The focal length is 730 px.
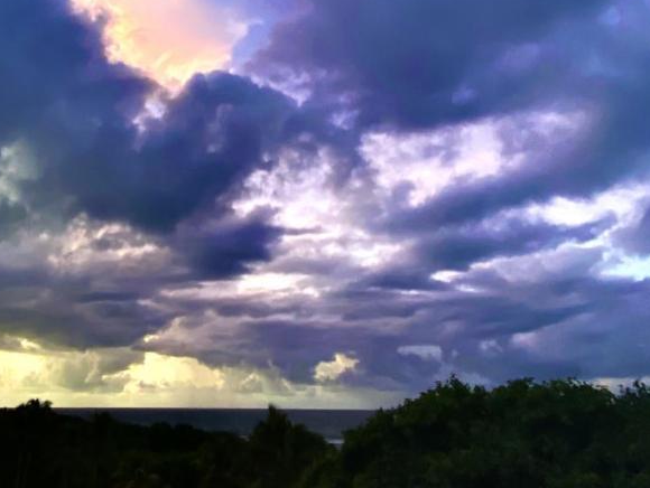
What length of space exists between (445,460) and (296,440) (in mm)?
27910

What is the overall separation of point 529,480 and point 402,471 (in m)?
1.73

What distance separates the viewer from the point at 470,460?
11.3 metres

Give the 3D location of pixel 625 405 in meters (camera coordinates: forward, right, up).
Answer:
(12.72, 4.51, -2.43)

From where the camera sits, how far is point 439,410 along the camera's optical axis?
41.5 ft

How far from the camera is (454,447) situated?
12155mm

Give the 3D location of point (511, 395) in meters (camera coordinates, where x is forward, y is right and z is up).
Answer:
(13.14, 2.94, -2.44)

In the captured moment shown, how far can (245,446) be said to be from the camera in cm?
4381

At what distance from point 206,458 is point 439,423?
39.7 m

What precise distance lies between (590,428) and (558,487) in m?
2.02

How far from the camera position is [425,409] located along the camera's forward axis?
1268 centimetres

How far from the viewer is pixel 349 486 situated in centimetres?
1204

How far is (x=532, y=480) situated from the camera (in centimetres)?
1125

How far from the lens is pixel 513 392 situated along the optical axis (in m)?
13.2

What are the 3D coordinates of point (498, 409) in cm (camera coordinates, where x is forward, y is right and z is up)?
(1297, 269, -263)

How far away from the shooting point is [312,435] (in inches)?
1526

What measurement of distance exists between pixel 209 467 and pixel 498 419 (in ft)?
126
